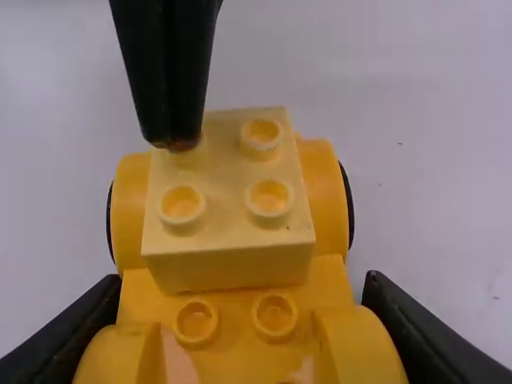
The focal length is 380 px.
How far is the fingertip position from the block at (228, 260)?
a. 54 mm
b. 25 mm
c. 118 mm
b.
